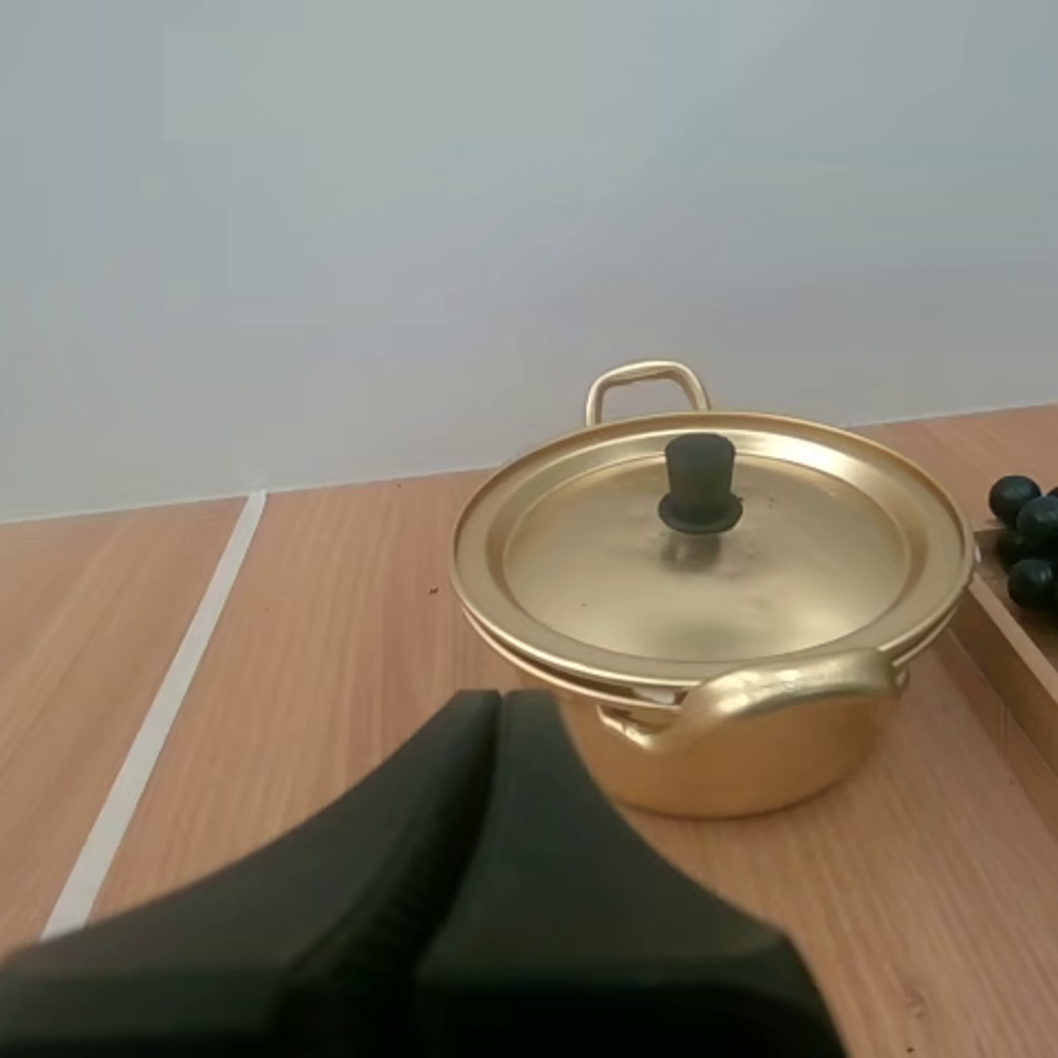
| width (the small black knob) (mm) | 20 |
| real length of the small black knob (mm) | 32 |
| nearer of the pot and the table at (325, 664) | pot |
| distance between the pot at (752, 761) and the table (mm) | 194 |
